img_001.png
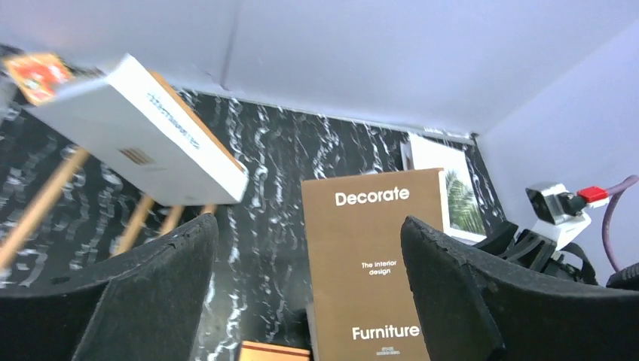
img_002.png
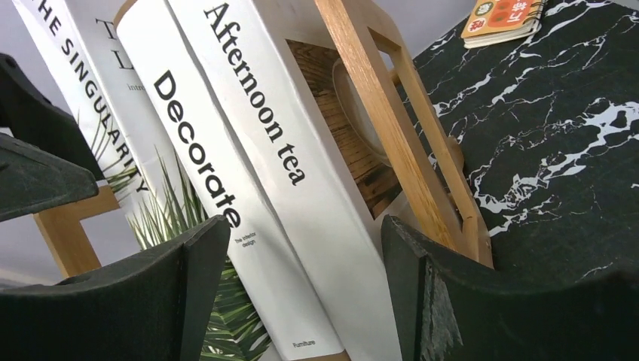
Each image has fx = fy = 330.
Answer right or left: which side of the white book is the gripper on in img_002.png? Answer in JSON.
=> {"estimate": "right"}
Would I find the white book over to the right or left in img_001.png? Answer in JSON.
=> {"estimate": "left"}
